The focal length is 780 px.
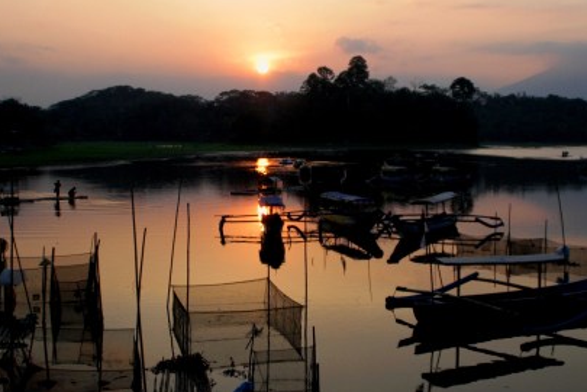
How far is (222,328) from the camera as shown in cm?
1638

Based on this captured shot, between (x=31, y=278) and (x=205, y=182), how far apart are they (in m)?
48.1

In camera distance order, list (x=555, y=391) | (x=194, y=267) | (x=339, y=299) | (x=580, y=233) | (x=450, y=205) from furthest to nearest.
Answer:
(x=450, y=205) > (x=580, y=233) > (x=194, y=267) > (x=339, y=299) > (x=555, y=391)

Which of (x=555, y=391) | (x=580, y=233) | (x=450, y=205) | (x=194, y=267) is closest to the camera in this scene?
(x=555, y=391)

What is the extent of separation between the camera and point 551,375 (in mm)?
15836

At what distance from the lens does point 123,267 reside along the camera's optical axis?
84.3ft

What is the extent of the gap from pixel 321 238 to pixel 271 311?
17.5m

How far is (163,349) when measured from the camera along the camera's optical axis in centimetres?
1670

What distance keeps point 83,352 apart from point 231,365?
280 cm

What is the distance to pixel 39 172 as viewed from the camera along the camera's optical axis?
74836 millimetres

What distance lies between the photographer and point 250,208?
4611 cm

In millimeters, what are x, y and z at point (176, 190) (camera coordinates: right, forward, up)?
(-8429, 56227, 357)

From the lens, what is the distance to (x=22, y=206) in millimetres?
44372

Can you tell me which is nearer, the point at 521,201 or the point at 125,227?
the point at 125,227

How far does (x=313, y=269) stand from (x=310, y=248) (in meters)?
4.73

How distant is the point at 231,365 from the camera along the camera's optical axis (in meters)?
15.1

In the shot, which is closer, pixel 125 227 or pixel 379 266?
pixel 379 266

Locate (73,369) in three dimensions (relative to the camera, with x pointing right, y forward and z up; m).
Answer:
(-3.92, 13.92, -3.08)

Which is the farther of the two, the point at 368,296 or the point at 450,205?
the point at 450,205

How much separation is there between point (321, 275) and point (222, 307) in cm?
929

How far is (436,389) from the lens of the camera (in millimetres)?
14938

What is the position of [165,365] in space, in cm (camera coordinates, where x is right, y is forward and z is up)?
(-229, 1405, -303)

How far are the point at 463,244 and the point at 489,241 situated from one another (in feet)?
4.02
